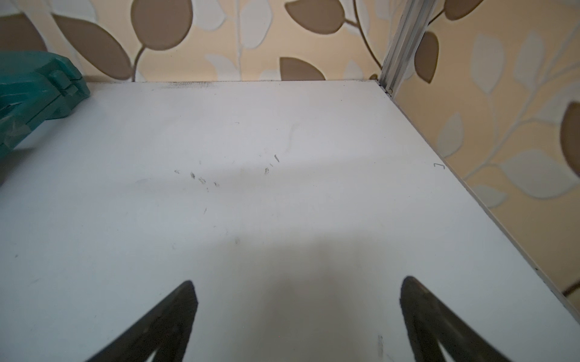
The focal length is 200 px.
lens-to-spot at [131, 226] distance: 0.189 metres.
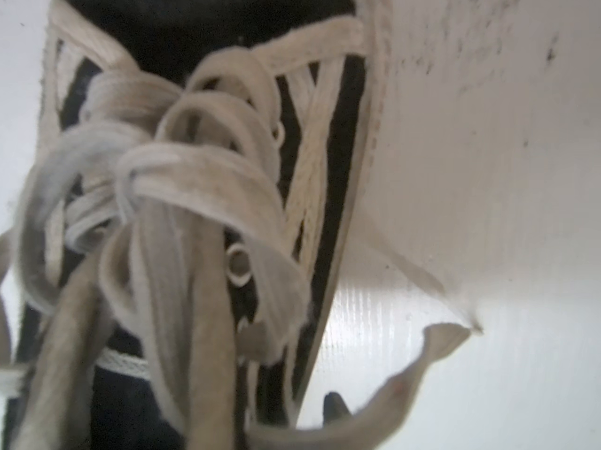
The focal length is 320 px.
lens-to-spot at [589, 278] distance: 0.130 metres.
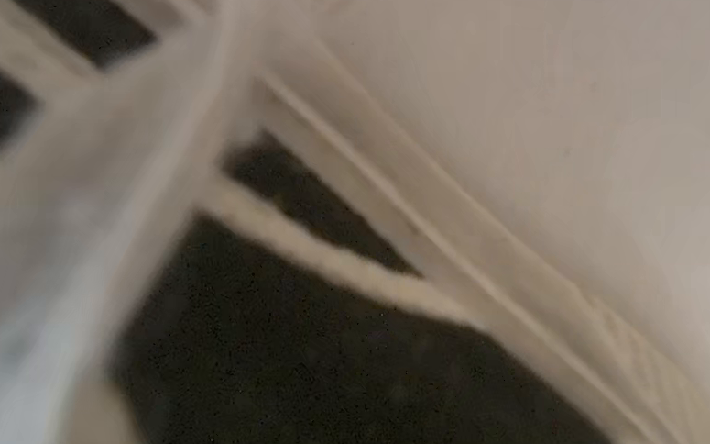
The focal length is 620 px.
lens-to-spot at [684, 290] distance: 0.109 metres.
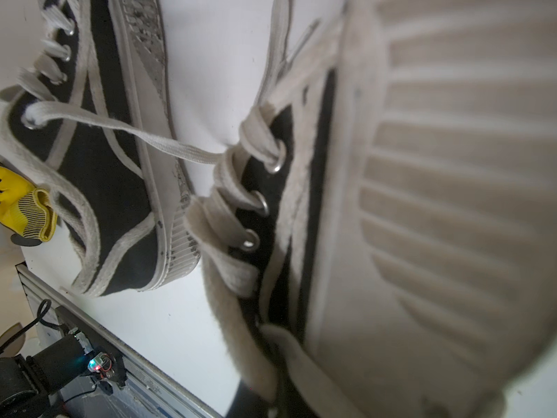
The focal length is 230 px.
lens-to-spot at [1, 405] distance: 0.313 metres.
